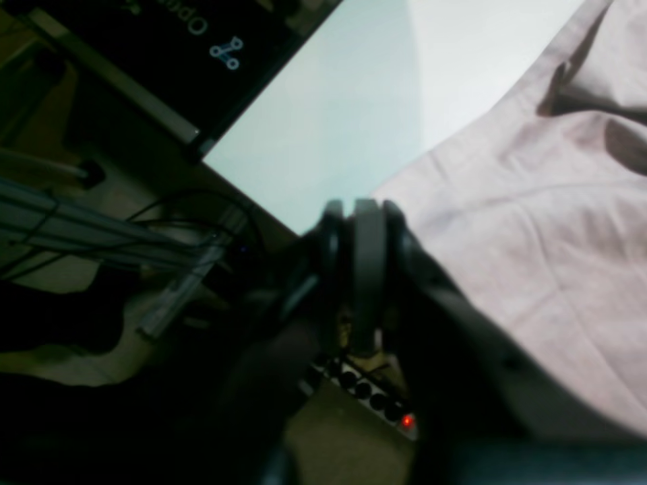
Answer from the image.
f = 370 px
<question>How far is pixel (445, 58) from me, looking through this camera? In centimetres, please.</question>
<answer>It's 23.8 cm away.</answer>
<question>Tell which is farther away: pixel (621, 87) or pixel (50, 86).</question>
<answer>That's pixel (50, 86).</answer>
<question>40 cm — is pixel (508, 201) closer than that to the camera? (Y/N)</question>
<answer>Y</answer>
